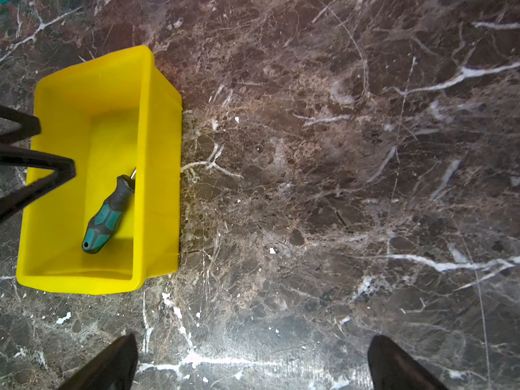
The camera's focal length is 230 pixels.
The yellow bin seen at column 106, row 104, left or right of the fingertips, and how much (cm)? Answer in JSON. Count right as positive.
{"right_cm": -20}
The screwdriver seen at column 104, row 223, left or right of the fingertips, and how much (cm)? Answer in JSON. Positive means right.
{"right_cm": -18}
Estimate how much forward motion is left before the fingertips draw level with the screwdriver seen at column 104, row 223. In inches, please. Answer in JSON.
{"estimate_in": 7}
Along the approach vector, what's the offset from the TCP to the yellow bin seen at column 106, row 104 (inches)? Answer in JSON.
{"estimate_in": 11}
